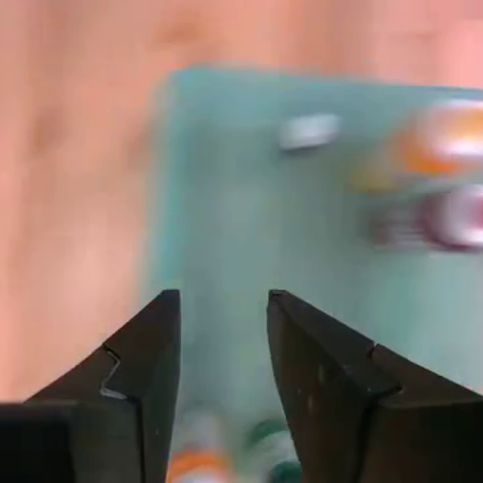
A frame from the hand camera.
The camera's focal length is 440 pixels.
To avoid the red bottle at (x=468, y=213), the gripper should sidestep left.
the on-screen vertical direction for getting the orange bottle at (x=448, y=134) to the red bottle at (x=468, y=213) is down
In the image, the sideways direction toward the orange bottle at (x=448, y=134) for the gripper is right.
